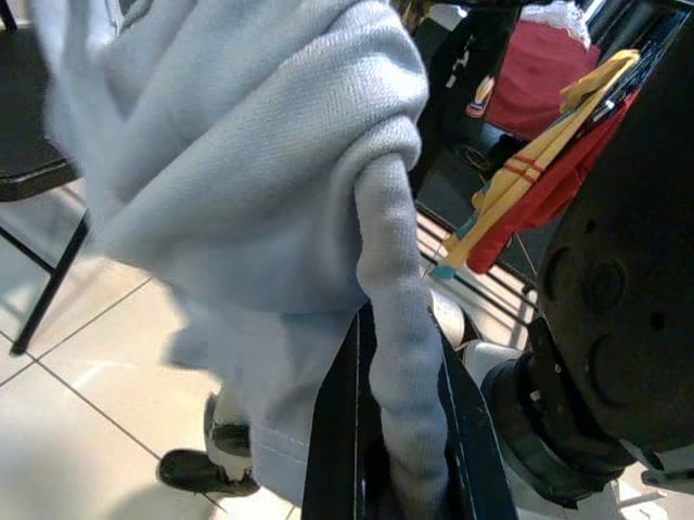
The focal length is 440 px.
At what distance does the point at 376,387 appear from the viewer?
6.5 cm

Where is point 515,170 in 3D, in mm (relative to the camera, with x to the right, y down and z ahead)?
(337, -179, 897)

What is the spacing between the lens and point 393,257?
0.064 metres

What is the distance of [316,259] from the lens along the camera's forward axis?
0.089m

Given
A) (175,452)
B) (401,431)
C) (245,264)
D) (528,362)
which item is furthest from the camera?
(175,452)

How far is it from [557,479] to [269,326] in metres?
0.165

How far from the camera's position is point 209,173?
8.1 centimetres

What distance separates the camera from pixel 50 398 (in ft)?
2.546

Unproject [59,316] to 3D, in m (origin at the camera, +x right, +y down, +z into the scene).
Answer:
(-0.568, 0.114, 0.849)

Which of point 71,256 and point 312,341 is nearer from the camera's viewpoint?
point 312,341

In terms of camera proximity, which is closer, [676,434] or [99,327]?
[676,434]

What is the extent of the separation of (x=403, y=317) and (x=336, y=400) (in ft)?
0.072

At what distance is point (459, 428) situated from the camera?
6.9 centimetres

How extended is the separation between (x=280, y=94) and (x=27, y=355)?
3.111ft

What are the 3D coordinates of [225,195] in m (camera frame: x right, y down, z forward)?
(-0.024, -0.012, 0.084)

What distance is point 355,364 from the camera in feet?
0.257

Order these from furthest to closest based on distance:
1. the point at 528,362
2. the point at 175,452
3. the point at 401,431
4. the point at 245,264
the point at 175,452, the point at 528,362, the point at 245,264, the point at 401,431

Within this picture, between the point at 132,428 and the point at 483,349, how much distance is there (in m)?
0.758

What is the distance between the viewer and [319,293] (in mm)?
92

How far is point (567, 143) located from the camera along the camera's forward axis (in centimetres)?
85.1

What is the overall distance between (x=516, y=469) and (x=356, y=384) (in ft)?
0.574

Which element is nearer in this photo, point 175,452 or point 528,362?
point 528,362

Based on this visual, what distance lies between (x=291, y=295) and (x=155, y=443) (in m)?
0.846
